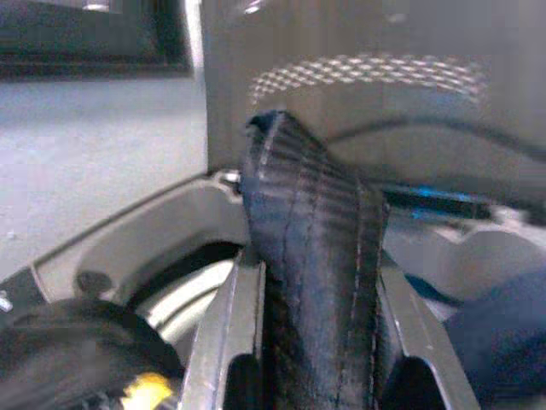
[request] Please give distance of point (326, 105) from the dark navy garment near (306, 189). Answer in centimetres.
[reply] 34.1
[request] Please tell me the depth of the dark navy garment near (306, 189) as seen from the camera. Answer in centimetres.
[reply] 8.6
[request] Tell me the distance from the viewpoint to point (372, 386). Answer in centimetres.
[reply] 7.0
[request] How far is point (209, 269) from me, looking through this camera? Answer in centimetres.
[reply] 50.0
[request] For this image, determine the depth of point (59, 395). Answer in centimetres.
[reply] 18.7
